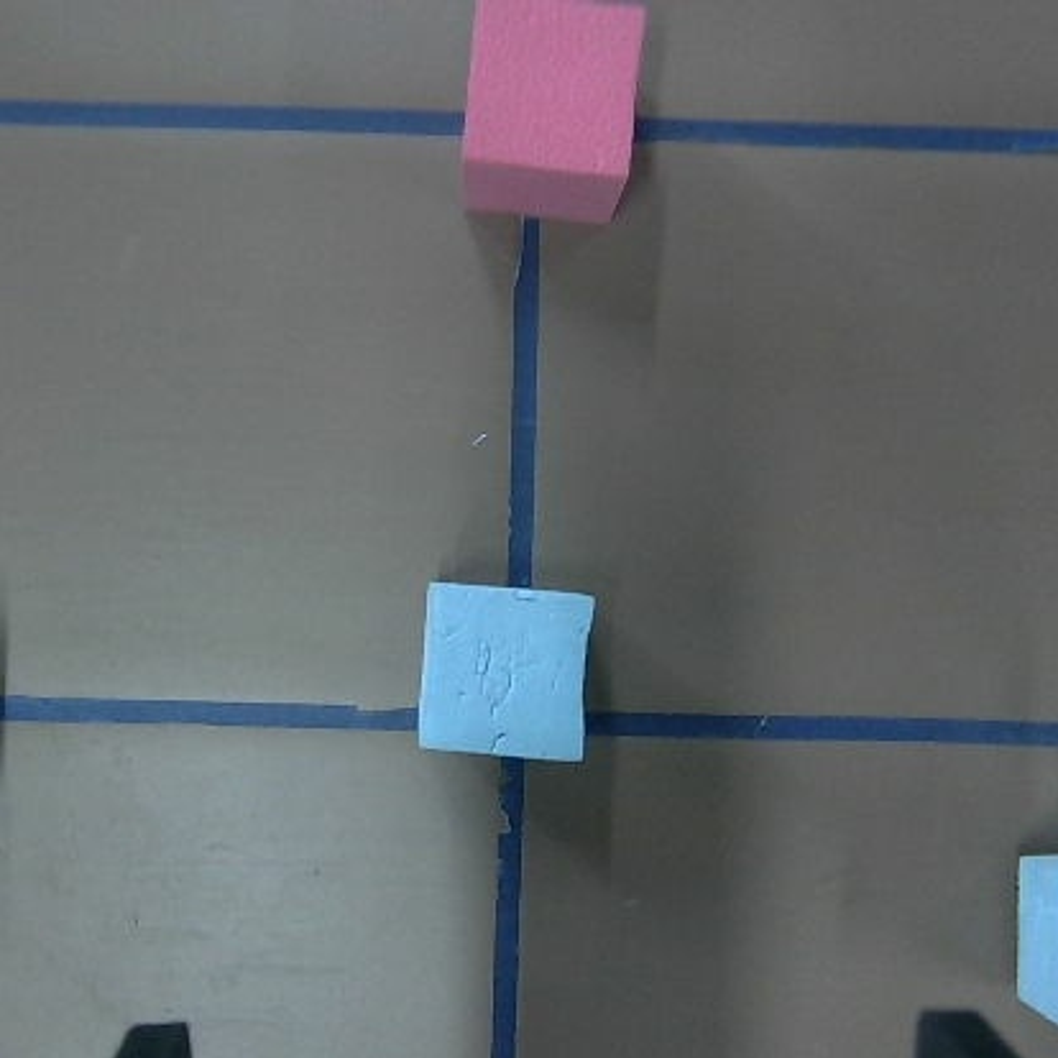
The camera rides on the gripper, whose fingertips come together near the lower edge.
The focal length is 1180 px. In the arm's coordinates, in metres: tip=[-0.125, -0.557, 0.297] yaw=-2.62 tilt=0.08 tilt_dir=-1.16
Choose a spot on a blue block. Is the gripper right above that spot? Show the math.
Blue block: at (502, 691)
Going straight down, the gripper lands at: (489, 756)
Offset right in the image ≈ 0.005 m
Offset up in the image ≈ 0.023 m
Image right, in the arm's axes = (cos(yaw), sin(yaw)) = (cos(-2.62), sin(-2.62)) = (-0.867, -0.498)
Image up, in the arm's axes = (-sin(yaw), cos(yaw)) = (0.498, -0.867)
Move = offset right · image right + offset up · image up = 0.005 · (-0.867, -0.498) + 0.023 · (0.498, -0.867) = (0.007, -0.022) m
New position = tip + move = (-0.125, -0.557) + (0.007, -0.022) = (-0.118, -0.579) m
Length of the move = √(0.007² + (-0.022)²) = 0.023 m
Lined up (within 0.02 m)? 0.023 ≥ 0.02, so no
